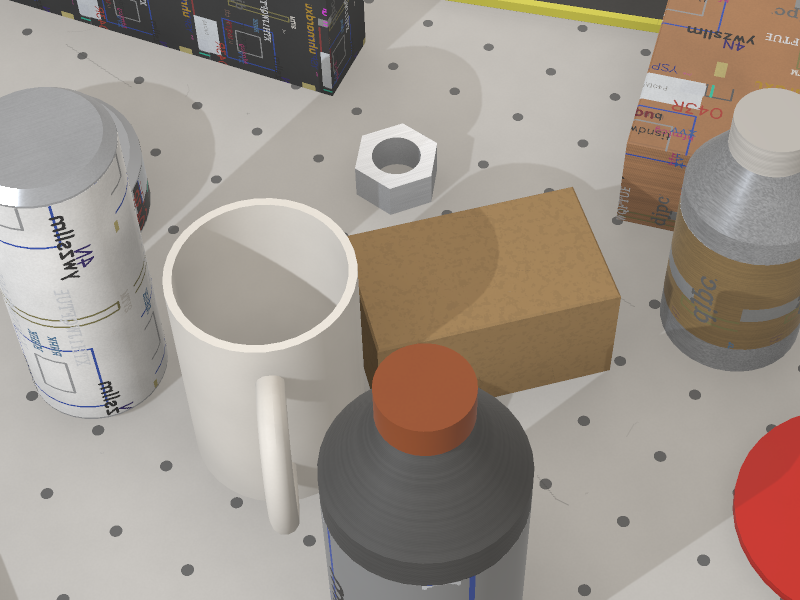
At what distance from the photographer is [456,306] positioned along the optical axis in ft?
1.94

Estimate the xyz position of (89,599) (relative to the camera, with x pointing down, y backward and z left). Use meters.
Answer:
(0.107, -0.578, 0.111)

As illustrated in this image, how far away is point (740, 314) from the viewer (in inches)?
23.68

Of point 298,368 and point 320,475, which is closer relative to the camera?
point 320,475

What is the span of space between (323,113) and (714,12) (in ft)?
0.57

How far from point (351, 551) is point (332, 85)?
0.944 ft

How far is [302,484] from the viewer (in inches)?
23.34

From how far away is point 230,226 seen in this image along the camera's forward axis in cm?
56.5

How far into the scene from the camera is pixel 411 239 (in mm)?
610

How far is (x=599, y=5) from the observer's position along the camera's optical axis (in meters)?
0.74

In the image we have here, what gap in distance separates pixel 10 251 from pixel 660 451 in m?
0.25

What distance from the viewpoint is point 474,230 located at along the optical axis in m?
0.61

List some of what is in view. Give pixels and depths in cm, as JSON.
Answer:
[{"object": "mug", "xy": [263, 300], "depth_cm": 60.3}, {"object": "can", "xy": [75, 256], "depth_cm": 54.2}]

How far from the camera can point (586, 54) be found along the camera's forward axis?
736 mm

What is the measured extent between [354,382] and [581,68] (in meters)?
0.23

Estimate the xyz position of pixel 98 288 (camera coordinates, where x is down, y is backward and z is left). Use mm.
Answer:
(-4, -559, 104)

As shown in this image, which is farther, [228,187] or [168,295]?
[228,187]
